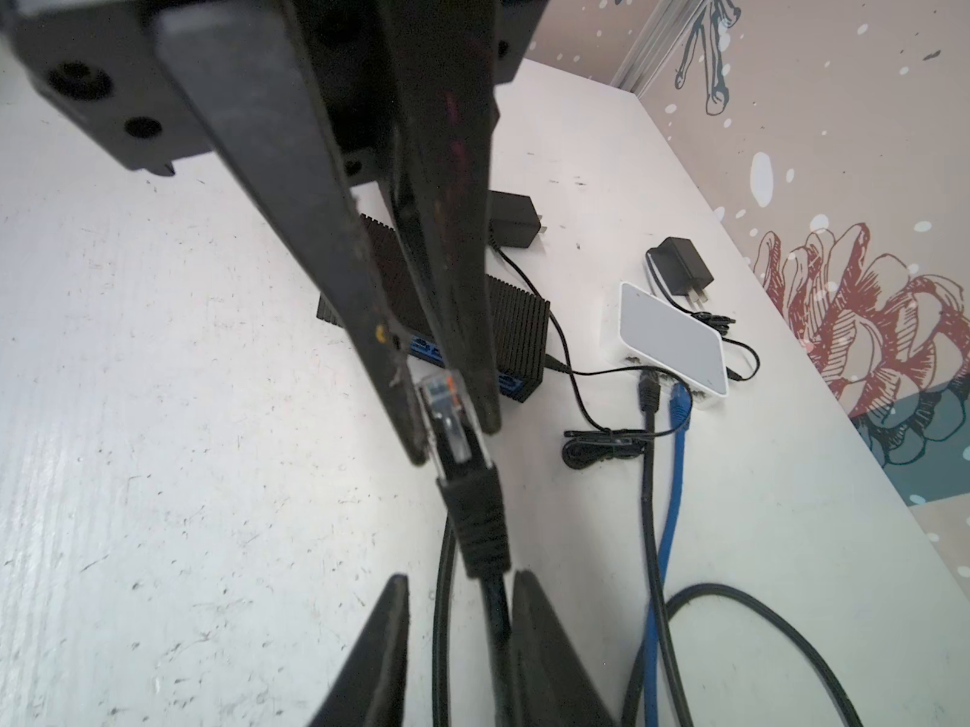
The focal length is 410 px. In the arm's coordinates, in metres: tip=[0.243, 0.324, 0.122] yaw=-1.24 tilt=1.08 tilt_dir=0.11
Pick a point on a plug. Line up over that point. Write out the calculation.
Plug: pixel (441, 403)
Spot straight below the gripper: (457, 590)
Error right in the image ≈ -0.014 m
Error up in the image ≈ 0.030 m
Image right, in the arm's axes = (cos(yaw), sin(yaw)) = (cos(-1.24), sin(-1.24)) = (0.325, -0.946)
Image up, in the arm's axes = (-sin(yaw), cos(yaw)) = (0.946, 0.325)
Move = error right × image right + error up × image up = -0.014 × (0.325, -0.946) + 0.030 × (0.946, 0.325) = (0.024, 0.023) m
Target = tip + move = (0.243, 0.324) + (0.024, 0.023) = (0.267, 0.347) m
Length of the move = √(0.024² + 0.023²) = 0.033 m
Lined up already (within 0.02 m)? 0.033 ≥ 0.02, so no
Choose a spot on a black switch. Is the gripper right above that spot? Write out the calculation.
Black switch: pixel (518, 315)
Spot straight below the gripper: (457, 590)
Error right in the image ≈ 0.077 m
Error up in the image ≈ 0.159 m
Image right, in the arm's axes = (cos(yaw), sin(yaw)) = (cos(-1.24), sin(-1.24)) = (0.325, -0.946)
Image up, in the arm's axes = (-sin(yaw), cos(yaw)) = (0.946, 0.325)
Move = error right × image right + error up × image up = 0.077 × (0.325, -0.946) + 0.159 × (0.946, 0.325) = (0.175, -0.021) m
Target = tip + move = (0.243, 0.324) + (0.175, -0.021) = (0.418, 0.303) m
Length of the move = √(0.175² + (-0.021)²) = 0.176 m
Lined up (within 0.02 m)? 0.176 ≥ 0.02, so no
